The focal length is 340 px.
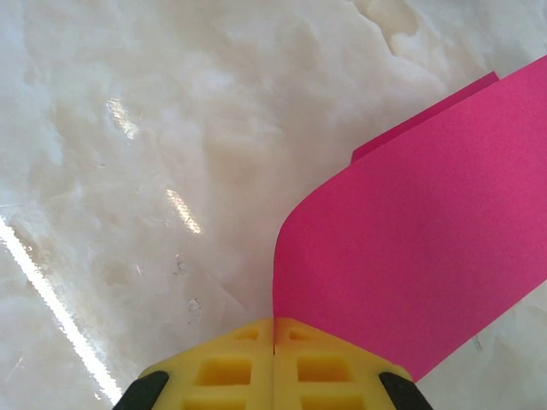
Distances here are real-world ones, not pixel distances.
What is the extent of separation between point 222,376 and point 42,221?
0.096 m

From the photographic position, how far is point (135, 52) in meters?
0.139

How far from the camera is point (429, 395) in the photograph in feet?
0.472

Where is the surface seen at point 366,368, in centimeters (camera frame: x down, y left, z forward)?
(3.1, -1.8, 6.4)

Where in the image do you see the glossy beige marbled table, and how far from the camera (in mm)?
(127, 170), 132 mm

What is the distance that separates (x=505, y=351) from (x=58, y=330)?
7.47 inches

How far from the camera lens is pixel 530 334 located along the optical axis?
0.521ft

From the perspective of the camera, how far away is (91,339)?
0.121 metres

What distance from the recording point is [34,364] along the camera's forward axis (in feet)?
0.382

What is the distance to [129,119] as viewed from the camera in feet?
0.442

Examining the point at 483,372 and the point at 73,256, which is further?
the point at 483,372

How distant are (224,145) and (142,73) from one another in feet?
0.148

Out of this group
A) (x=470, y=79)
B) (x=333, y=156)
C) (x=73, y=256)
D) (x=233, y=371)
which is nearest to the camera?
(x=233, y=371)

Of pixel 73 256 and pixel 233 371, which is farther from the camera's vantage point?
pixel 73 256

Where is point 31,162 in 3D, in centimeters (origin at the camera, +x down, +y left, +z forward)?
(-1.7, 9.1, 12.5)

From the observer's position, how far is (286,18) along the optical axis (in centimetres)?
15.6

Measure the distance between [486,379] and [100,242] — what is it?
17.6 centimetres

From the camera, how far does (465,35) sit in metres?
0.176
